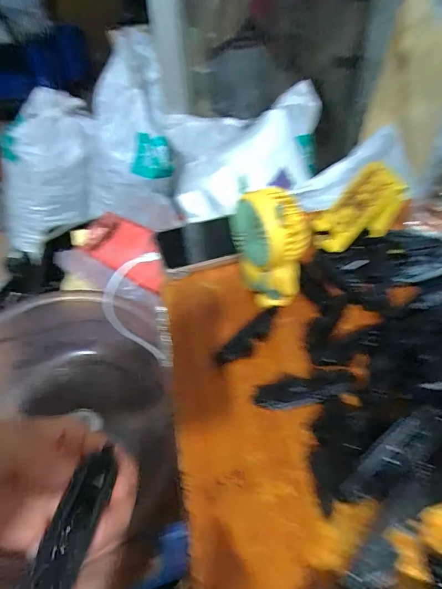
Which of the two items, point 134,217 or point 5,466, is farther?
point 134,217

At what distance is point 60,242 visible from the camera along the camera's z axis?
1.017 m

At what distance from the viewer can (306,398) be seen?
28.1 cm

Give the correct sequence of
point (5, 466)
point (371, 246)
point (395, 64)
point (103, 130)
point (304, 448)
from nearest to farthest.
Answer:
point (5, 466) < point (304, 448) < point (371, 246) < point (395, 64) < point (103, 130)

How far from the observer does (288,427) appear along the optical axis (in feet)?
0.876

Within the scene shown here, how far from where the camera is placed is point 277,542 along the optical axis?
0.217 m

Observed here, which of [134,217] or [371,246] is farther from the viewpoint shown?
[134,217]

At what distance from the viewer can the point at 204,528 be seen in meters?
0.222

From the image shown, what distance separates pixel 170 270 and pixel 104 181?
0.799 metres

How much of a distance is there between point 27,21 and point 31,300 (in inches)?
97.70

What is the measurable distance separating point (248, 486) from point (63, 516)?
0.119 meters

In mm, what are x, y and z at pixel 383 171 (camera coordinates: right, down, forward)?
(159, -121, 365)

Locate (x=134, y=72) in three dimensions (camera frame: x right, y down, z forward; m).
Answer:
(-0.224, -0.579, 0.966)

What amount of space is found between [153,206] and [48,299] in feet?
1.323

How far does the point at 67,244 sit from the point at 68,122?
1.375 ft

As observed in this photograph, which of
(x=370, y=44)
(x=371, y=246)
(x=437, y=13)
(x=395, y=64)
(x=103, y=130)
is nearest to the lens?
(x=371, y=246)

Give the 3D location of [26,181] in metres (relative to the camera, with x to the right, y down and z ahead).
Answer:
(-0.561, -0.326, 1.072)

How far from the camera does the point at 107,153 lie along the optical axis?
3.369ft

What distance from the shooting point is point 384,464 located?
8.96 inches

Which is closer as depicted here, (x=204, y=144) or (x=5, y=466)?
(x=5, y=466)

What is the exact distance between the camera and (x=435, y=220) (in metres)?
0.396

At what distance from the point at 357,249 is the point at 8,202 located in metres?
1.134

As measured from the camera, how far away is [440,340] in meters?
0.277
